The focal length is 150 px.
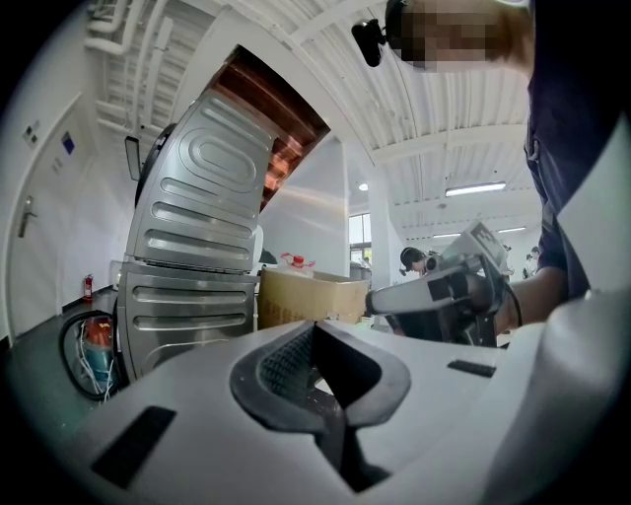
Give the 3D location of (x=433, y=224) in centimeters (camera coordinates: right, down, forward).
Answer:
(388.7, -87.8, 414.6)

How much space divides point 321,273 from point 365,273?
0.852 m

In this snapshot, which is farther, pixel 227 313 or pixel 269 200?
pixel 269 200

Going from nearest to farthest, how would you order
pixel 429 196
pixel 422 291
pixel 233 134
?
pixel 422 291, pixel 233 134, pixel 429 196

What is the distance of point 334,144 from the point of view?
5.001ft

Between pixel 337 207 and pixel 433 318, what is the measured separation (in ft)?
4.436

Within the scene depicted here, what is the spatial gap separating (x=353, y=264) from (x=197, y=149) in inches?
59.81

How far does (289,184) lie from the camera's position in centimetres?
188.2

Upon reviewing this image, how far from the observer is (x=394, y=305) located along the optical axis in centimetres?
12.6

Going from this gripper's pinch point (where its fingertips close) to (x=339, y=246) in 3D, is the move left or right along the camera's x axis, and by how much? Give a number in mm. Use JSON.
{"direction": "right", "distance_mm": 203}

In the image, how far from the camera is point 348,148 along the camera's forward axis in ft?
5.115

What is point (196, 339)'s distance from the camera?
39.8 centimetres

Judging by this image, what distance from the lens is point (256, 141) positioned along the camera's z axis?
641mm

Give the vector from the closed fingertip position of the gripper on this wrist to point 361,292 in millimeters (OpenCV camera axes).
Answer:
(277, 208, 783)

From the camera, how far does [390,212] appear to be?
3.535 metres

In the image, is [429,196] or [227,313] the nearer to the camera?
[227,313]

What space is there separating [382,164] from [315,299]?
2.368 meters

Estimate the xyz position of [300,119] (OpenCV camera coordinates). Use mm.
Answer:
(-160, -1348, 1233)

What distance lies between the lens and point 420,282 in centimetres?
12.1

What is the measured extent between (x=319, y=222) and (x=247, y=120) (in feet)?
3.442

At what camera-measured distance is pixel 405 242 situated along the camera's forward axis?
4.963m

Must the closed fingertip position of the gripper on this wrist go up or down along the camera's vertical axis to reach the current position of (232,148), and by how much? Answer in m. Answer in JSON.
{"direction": "up", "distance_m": 0.514}

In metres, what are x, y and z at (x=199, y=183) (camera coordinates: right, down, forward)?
(-0.432, -0.250, 0.444)

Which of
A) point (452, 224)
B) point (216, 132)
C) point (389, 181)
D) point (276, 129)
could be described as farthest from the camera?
point (452, 224)

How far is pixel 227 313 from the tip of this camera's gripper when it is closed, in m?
0.567

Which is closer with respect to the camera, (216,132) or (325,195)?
(216,132)

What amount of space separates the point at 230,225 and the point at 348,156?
63.07 inches
